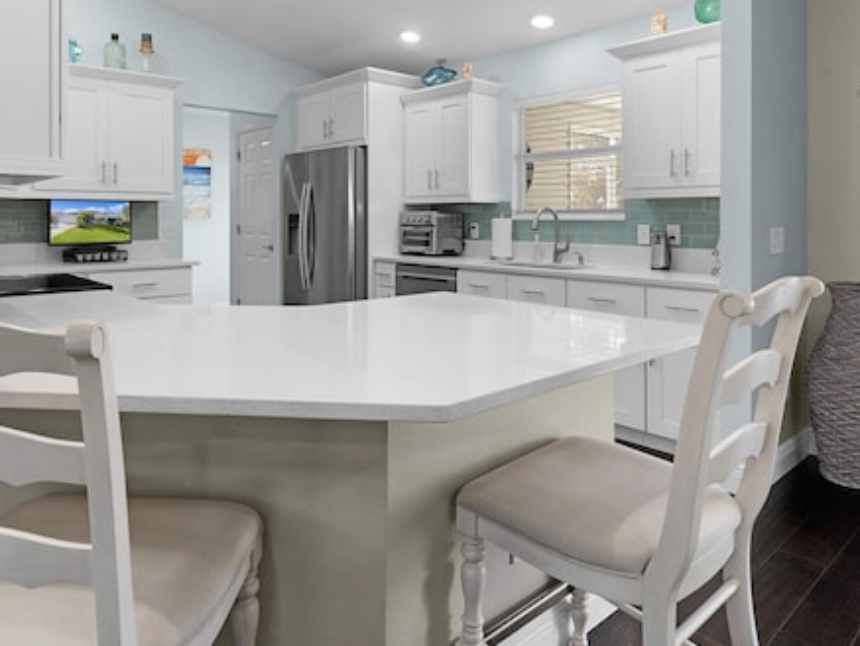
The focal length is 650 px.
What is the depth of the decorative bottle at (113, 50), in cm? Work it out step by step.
Edge pixels: (114, 32), (114, 68)
True span ~ 25.4 cm
Span in the image = 68 - 32 = 36 px
Distance = focal length * true span / span in the image = 650 * 25.4 / 36 = 458.6 cm
